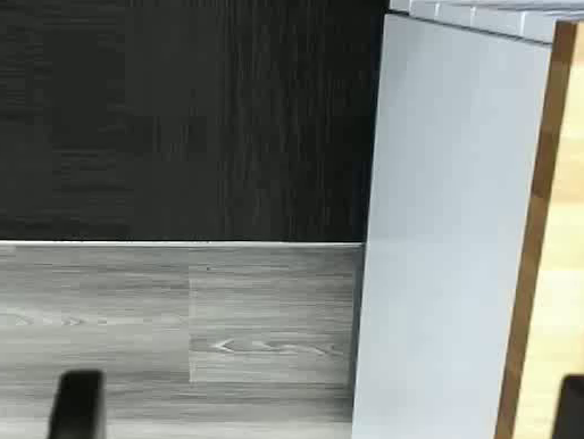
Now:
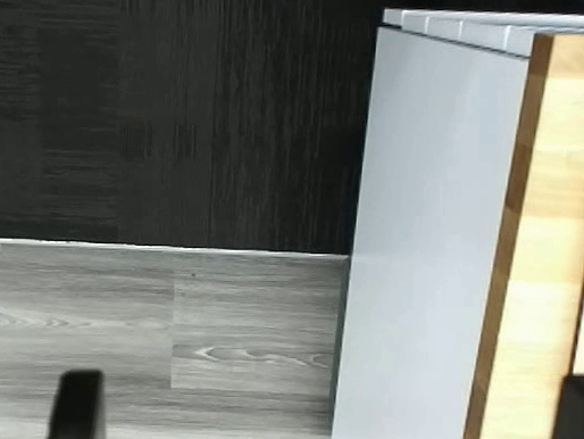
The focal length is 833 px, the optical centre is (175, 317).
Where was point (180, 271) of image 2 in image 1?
[194, 265]
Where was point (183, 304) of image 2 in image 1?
[198, 298]
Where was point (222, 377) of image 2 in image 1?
[240, 369]
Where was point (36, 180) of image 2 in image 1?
[48, 181]
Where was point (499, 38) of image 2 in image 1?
[515, 24]
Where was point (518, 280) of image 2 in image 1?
[548, 266]
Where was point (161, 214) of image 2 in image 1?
[174, 209]
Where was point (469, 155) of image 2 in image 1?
[490, 142]
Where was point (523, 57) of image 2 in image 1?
[542, 43]
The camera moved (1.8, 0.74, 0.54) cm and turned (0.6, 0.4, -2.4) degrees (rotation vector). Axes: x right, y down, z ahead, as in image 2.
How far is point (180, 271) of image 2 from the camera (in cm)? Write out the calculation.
In image 1: (194, 265)
Lens distortion: small
Without the rotation = (194, 265) rotated by (-0.6, -0.4, 2.4) degrees = (190, 274)
Parallax in x = 190 - 180 = 10 px
Pixels from centre = 190 - 175 = 15 px
Depth = (focal length · move right - pixels from centre · move ahead) / parallax = (833 · 1.8 - 15 · 0.54) / 10 = (1499.4 - 8.1) / 10 = 1491.3 / 10 = 149.1 cm
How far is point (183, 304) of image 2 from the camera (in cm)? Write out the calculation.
In image 1: (198, 298)
Lens distortion: small
Without the rotation = (198, 298) rotated by (-0.6, -0.4, 2.4) degrees = (193, 308)
Parallax in x = 193 - 183 = 10 px
Pixels from centre = 193 - 175 = 18 px
Depth = (focal length · move right - pixels from centre · move ahead) / parallax = (833 · 1.8 - 18 · 0.54) / 10 = (1499.4 - 9.72) / 10 = 1489.68 / 10 = 149.0 cm
